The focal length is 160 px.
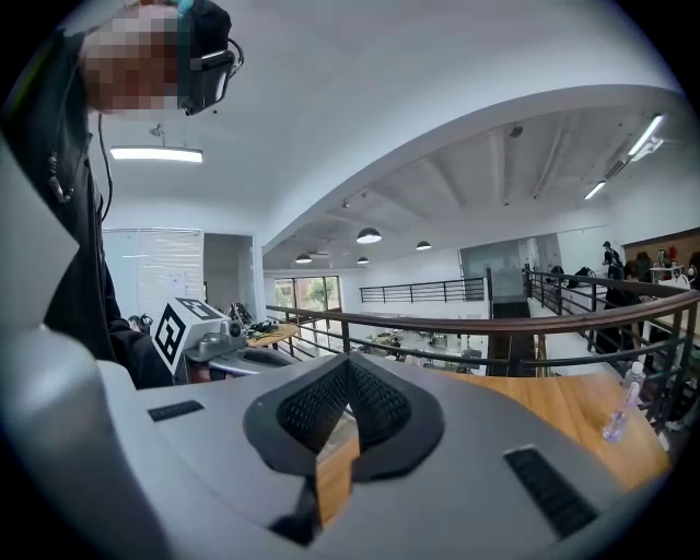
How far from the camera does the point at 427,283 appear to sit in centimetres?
587.7

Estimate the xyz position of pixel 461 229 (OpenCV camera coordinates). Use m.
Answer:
(3.810, -1.658, 4.884)

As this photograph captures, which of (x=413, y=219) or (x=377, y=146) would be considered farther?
(x=413, y=219)

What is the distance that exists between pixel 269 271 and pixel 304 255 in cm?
146.8

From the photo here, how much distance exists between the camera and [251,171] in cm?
251.8

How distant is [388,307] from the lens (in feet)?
23.68

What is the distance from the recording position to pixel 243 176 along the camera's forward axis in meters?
2.54

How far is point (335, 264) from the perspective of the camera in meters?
6.86

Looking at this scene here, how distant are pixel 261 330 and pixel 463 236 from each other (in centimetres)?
613.7

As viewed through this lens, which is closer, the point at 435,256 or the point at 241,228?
the point at 241,228

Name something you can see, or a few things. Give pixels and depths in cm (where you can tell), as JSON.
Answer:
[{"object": "clear bottle", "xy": [622, 405]}, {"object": "dark railing", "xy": [494, 325], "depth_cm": 62.8}]

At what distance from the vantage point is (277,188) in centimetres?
247.5

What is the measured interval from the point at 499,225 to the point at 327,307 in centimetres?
770.9

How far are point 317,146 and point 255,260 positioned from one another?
2137 mm

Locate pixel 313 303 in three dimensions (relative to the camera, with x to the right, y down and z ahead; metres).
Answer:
(-1.672, 1.205, 7.543)

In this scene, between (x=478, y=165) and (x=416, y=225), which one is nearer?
(x=478, y=165)

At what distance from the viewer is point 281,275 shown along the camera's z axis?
240.10 inches

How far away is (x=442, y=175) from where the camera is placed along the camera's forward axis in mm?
3296
